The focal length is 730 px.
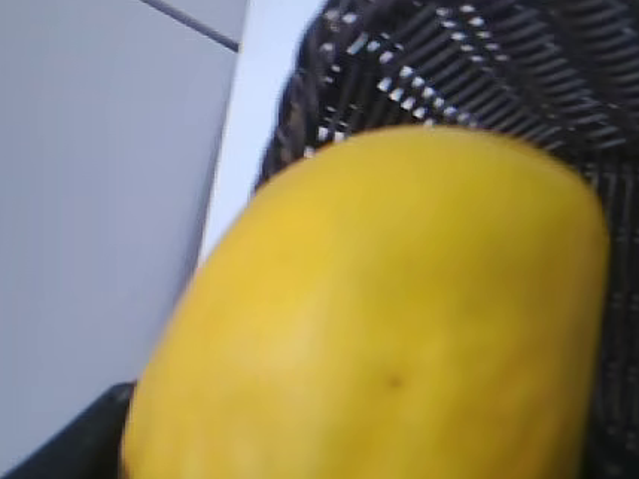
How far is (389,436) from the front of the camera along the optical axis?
0.251 feet

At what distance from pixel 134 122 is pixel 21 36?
0.07 meters

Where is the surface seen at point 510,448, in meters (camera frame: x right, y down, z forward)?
(0.021, 0.023, 0.082)

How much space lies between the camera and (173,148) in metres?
0.41

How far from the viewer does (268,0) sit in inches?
15.48

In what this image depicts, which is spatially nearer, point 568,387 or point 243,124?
point 568,387

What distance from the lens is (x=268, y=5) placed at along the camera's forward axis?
39.3 cm

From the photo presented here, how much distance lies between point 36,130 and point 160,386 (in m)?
0.31

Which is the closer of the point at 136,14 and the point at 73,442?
the point at 73,442

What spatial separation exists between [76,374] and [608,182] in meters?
0.27

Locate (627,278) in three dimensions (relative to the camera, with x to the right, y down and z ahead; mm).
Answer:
(100, 13, 238)

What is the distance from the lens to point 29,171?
36.3 centimetres

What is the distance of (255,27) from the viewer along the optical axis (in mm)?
399

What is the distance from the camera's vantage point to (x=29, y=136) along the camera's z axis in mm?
363

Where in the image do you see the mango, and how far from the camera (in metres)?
[374, 387], 0.078 metres

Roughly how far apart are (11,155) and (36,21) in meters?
0.07

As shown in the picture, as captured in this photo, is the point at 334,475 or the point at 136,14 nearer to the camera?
the point at 334,475

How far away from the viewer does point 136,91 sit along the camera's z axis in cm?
39.6
